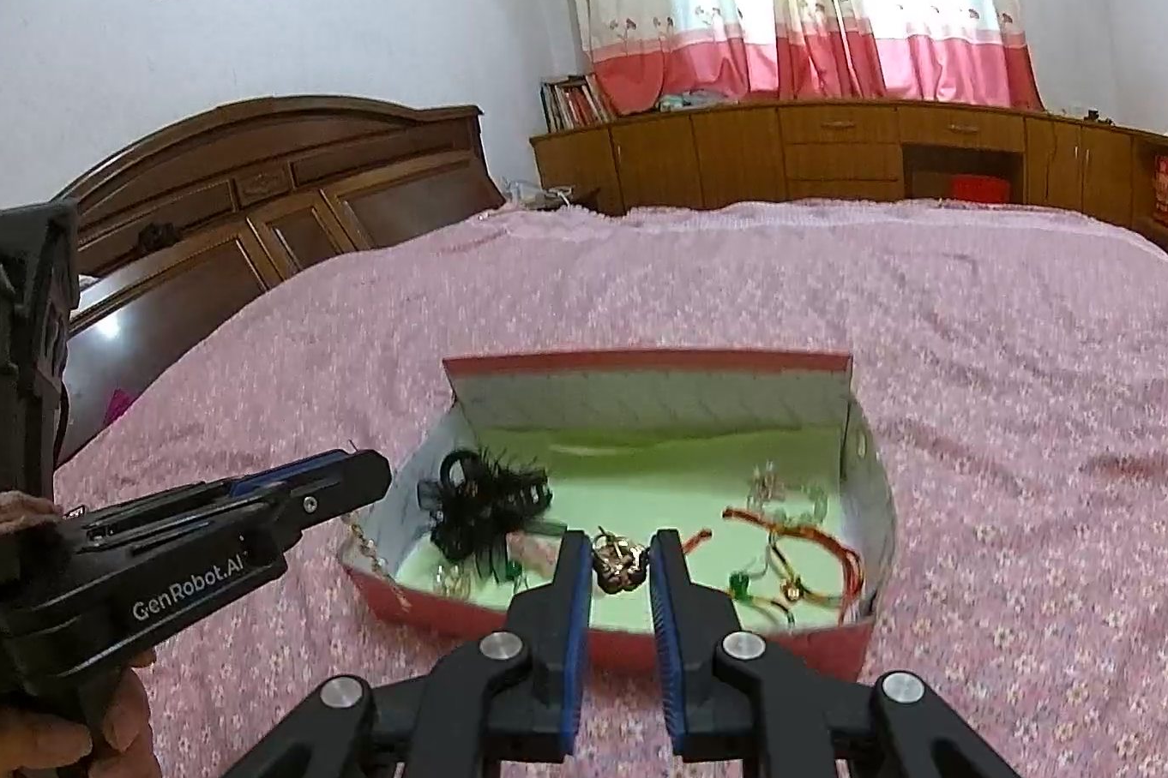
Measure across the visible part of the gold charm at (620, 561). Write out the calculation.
Real span ≈ 1.3 cm
Edge pixels: (620, 535), (620, 593)
Span in pixels = 593 - 535 = 58 px
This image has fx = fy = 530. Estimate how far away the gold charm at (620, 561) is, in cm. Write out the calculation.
Depth = focal length × real span / span in pixels = 530 × 1.3 / 58 = 11.9 cm
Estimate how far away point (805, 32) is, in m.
1.837
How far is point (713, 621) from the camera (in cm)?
8.6
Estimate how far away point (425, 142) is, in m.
1.564
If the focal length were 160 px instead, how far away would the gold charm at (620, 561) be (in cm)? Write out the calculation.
Depth = focal length × real span / span in pixels = 160 × 1.3 / 58 = 3.6 cm
